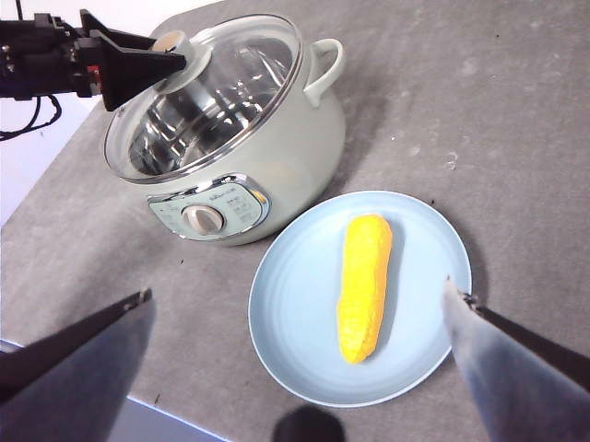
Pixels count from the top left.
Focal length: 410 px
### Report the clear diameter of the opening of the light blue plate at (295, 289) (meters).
0.19 m.

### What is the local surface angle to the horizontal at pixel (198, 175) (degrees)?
75 deg.

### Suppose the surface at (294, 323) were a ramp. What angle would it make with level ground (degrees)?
3 deg.

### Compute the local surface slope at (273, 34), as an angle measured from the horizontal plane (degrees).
69 deg.

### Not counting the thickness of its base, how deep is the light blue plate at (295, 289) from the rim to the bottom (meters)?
0.02 m.

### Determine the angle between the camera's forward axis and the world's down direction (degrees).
44 deg.

